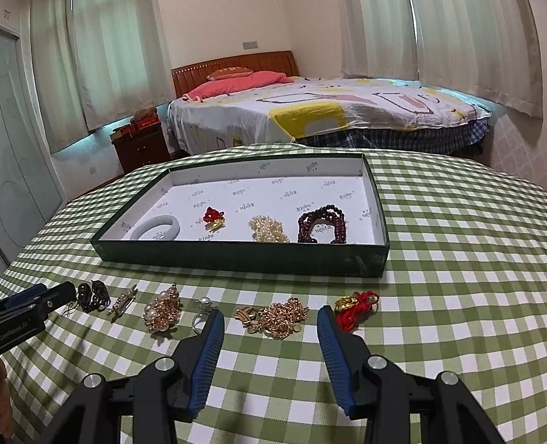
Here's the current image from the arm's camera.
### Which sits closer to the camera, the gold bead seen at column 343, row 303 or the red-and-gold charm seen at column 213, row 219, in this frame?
The gold bead

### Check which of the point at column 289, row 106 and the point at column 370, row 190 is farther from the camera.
The point at column 289, row 106

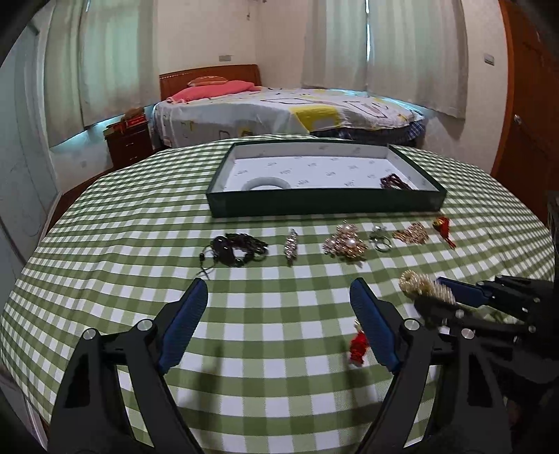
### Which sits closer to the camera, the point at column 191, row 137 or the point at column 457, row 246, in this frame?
The point at column 457, row 246

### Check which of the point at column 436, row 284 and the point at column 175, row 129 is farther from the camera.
The point at column 175, row 129

